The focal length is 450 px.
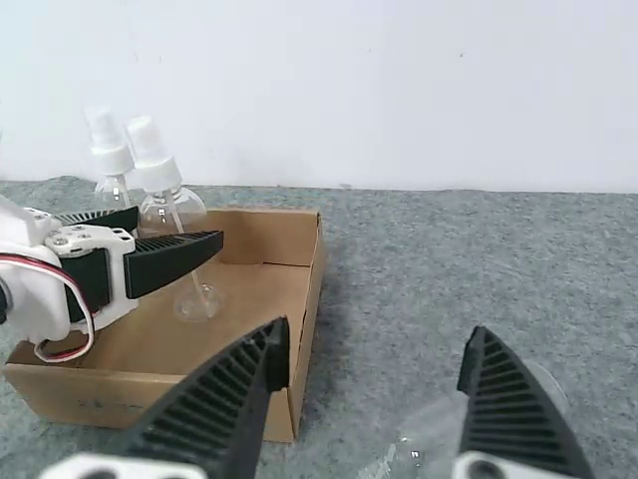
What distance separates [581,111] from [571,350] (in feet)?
0.985

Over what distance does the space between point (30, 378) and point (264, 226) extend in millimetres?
212

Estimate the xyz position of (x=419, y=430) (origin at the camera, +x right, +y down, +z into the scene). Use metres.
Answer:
(0.062, 0.128, 0.304)

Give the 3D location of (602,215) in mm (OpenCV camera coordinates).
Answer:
(308, -29, 505)

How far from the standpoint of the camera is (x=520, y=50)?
1.582 feet

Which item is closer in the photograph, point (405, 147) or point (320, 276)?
point (320, 276)

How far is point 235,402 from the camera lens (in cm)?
9.5

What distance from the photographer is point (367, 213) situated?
536mm

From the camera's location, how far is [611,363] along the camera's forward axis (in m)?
0.347

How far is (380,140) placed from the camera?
563mm

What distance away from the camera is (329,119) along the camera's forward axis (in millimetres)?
551

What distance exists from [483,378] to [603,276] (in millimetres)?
396

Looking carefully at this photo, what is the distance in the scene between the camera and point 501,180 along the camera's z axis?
582 mm

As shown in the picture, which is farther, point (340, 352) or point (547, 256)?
point (547, 256)

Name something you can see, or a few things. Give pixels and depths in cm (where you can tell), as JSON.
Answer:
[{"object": "bare clear bottle", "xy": [428, 444]}, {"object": "box floor", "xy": [253, 289], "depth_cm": 42.7}]

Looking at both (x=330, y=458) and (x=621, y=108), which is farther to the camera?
(x=621, y=108)

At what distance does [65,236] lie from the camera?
0.250m

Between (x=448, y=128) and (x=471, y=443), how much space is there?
50.8 centimetres
